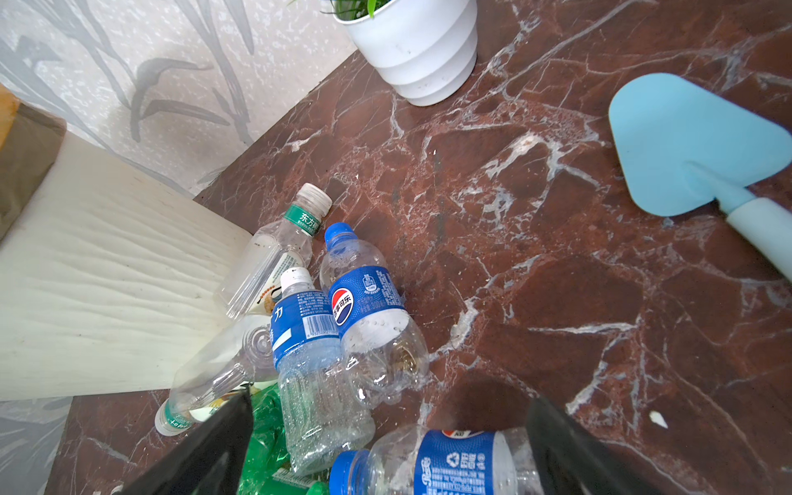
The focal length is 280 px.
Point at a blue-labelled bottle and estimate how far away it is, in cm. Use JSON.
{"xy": [383, 344], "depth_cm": 18.6}
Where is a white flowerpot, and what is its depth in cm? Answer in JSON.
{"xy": [416, 40], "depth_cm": 24.2}
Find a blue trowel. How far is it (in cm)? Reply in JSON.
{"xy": [697, 148], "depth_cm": 17.3}
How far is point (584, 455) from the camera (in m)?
0.07
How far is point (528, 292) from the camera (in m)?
0.20
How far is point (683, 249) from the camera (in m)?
0.17
